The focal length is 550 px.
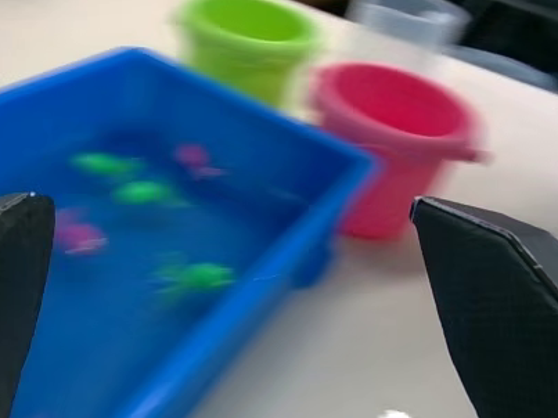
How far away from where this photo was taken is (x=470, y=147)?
35.8 cm

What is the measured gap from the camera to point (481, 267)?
8.4 centimetres

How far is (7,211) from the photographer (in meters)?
0.076

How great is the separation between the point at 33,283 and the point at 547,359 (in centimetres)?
7.5

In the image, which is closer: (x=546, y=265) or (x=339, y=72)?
(x=546, y=265)

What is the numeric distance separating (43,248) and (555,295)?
0.258ft

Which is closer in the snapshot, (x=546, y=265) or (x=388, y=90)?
(x=546, y=265)

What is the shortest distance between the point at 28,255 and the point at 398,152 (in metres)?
0.297

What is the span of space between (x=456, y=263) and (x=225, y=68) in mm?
349

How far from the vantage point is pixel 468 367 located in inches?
3.49

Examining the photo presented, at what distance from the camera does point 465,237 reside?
0.290 feet

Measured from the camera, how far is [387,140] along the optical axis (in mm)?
349

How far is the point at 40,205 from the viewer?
9.0 centimetres

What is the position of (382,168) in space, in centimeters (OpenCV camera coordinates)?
(6.6, -2.7, 35.8)

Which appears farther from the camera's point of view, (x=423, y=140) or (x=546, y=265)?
(x=423, y=140)

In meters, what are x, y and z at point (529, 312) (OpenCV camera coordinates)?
(0.032, 0.013, 0.073)

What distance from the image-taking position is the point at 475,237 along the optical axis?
8.5 cm

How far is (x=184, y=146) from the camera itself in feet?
1.305

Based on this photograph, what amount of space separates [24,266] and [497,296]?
0.070 m

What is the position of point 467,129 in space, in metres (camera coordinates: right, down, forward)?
(0.125, -0.054, 0.376)

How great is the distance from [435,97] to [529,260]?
358 mm
